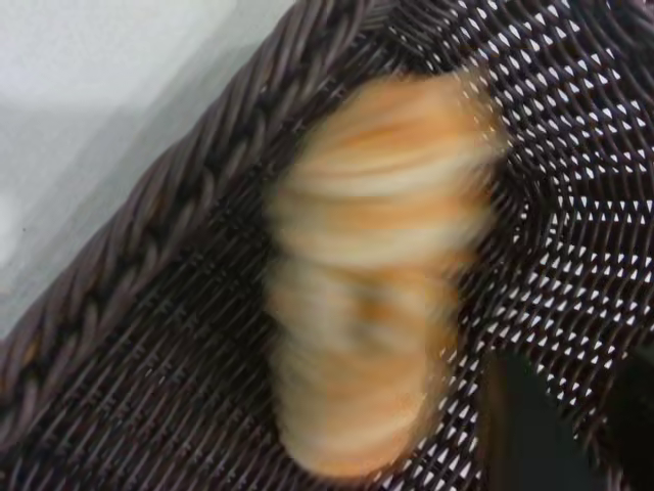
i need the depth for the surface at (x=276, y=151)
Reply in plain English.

About 277 mm from the camera.

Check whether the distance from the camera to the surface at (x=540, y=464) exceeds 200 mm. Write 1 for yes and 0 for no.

0

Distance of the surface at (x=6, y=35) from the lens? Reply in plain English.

Roughly 227 mm from the viewpoint.

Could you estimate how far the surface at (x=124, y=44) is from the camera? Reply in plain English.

Roughly 246 mm.

